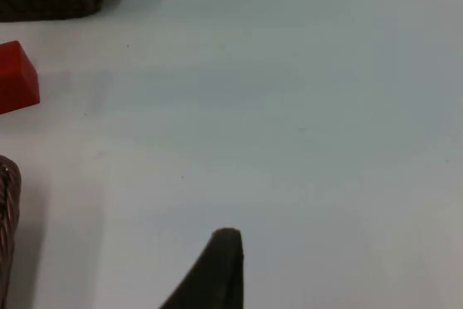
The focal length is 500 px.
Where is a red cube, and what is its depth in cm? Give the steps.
Pixel: (17, 79)
Opposite edges: (19, 44), (19, 108)
Apparent span = 108 - 44 = 64 px
Actual span ≈ 6.6 cm
Depth = focal length × actual span / apparent span = 500 × 6.6 / 64 = 51.6 cm
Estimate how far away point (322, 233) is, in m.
0.423
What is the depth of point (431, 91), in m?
0.517
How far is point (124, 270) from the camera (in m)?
0.412
